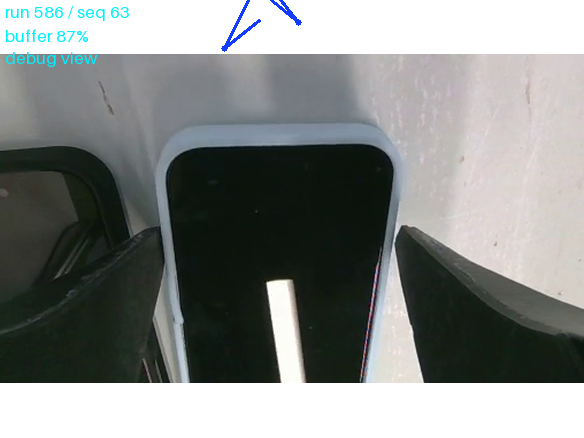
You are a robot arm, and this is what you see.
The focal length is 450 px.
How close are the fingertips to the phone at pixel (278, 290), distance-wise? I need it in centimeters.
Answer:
The phone at pixel (278, 290) is located 2.4 cm from the end effector's fingertips.
